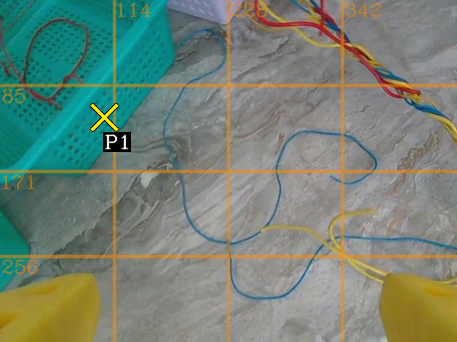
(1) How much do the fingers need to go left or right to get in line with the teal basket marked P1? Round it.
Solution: 14 cm to the left
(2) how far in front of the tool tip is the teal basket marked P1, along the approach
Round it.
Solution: 29 cm
